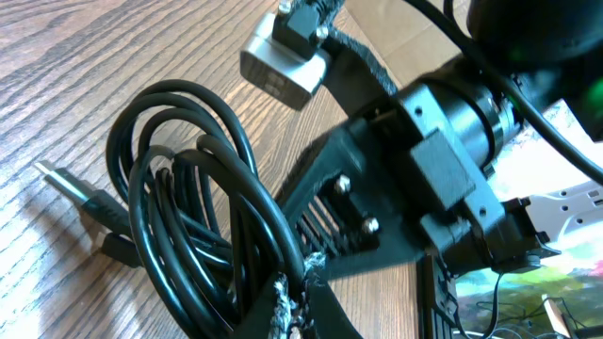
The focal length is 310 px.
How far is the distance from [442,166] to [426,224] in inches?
0.99

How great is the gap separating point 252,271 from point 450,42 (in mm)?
872

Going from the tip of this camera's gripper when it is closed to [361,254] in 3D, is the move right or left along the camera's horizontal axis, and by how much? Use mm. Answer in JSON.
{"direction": "right", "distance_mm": 26}

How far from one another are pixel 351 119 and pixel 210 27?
10.82 inches

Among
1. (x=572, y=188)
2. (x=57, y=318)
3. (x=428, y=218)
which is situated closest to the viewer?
(x=428, y=218)

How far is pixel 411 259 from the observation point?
0.423ft

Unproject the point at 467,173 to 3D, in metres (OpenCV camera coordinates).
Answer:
(0.062, 0.001, 0.114)

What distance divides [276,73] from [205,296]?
9.6 cm

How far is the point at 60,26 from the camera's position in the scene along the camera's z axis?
0.212 meters

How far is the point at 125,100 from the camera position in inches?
8.89

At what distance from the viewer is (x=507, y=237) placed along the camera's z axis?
1.251 feet

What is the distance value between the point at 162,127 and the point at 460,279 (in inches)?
18.57

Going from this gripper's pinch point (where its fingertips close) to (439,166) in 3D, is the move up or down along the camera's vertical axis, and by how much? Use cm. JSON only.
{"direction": "up", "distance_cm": 3.5}

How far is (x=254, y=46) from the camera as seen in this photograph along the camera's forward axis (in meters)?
0.137

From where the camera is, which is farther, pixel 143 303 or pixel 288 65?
pixel 143 303

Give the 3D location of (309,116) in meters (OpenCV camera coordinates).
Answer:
(0.010, -0.073, 0.417)

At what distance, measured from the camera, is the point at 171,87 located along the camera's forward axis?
129mm

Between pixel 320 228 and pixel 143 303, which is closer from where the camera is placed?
pixel 320 228

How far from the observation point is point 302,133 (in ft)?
1.268

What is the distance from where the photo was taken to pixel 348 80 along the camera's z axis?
15.1cm

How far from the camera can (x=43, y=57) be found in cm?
19.5

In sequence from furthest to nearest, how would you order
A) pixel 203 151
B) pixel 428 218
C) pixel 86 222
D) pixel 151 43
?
pixel 151 43
pixel 86 222
pixel 428 218
pixel 203 151

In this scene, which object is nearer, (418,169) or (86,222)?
(418,169)

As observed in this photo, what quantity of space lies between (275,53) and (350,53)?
1.34 inches

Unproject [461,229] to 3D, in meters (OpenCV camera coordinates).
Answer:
(0.065, 0.024, 0.125)

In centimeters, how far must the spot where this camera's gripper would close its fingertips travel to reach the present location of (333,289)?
23.2

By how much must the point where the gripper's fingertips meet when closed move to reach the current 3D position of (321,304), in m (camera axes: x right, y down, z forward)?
(0.005, -0.004, -0.029)
